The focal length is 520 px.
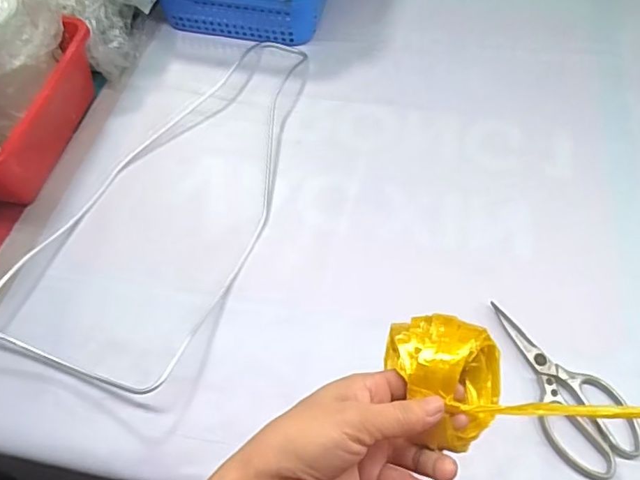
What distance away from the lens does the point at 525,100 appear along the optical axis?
2.618 feet

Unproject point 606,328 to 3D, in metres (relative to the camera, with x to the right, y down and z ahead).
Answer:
(0.345, 0.106, 0.612)

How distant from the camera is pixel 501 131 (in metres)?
0.758

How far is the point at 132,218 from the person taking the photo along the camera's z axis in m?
0.704

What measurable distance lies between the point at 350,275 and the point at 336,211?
0.322ft

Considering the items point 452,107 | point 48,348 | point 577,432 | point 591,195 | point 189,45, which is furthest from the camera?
point 189,45

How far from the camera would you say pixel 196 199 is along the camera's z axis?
0.731 meters

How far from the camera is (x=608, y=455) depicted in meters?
0.521

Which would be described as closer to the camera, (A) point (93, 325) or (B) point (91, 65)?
(A) point (93, 325)

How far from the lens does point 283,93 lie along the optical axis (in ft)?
2.666

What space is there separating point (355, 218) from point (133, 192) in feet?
1.012

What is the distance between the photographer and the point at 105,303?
0.637 meters

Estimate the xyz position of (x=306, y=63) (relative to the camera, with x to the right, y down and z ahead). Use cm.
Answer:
(-2.2, -28.8, 85.4)

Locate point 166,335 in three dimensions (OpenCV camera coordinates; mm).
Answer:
(-180, 112, 618)

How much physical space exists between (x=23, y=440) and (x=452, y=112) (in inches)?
27.15

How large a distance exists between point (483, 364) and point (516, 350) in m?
0.280

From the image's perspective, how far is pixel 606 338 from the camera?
60.4 cm

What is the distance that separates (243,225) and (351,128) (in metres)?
0.224

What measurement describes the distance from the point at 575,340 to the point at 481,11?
2.088 feet

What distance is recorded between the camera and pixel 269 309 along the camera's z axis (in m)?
0.629

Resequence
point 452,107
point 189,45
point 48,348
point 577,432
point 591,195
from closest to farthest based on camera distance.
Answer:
point 577,432 < point 48,348 < point 591,195 < point 452,107 < point 189,45

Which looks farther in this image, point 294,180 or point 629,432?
point 294,180

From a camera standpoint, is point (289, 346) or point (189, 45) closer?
point (289, 346)
